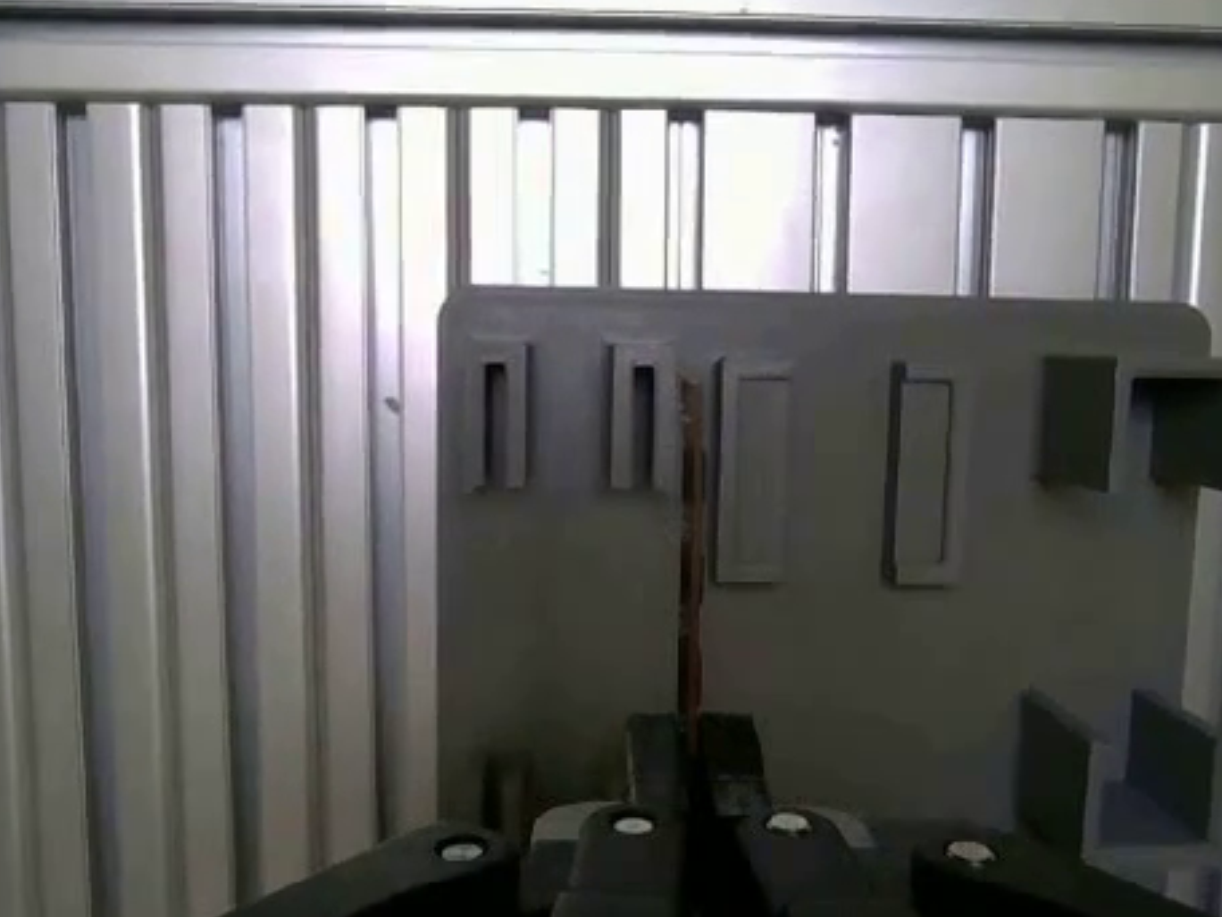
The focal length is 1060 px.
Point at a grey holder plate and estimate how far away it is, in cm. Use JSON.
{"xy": [936, 559], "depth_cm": 27.5}
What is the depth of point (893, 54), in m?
0.279
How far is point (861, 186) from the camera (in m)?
0.281
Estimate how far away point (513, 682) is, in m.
0.282
